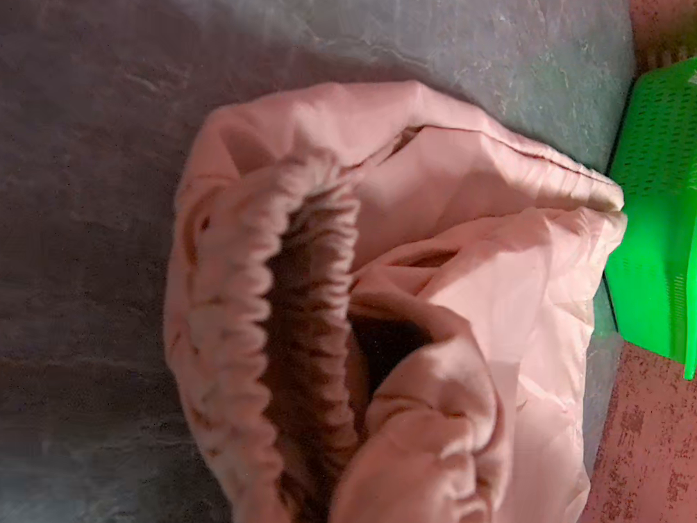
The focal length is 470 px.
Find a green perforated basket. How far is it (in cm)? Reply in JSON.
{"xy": [675, 138], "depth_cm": 44.4}
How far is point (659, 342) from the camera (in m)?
0.604
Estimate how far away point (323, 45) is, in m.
0.162
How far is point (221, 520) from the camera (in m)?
0.160
